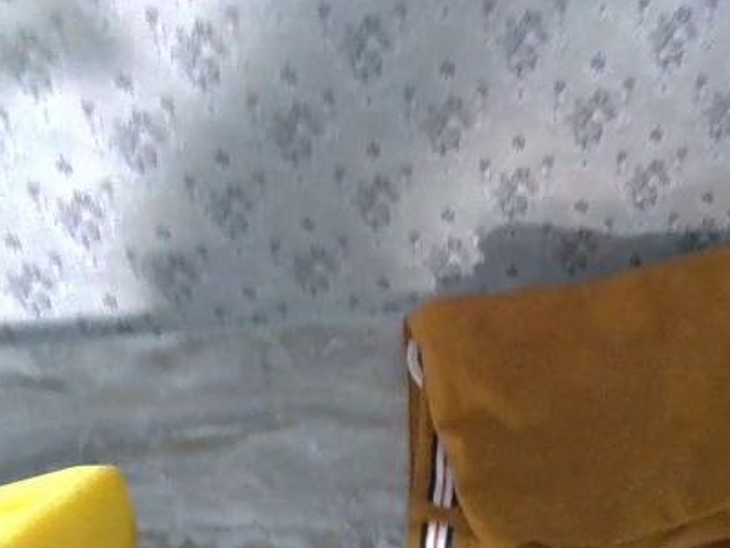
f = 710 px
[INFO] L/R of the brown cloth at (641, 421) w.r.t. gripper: Right
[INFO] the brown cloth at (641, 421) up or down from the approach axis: Down
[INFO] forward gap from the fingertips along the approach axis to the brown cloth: 30 cm
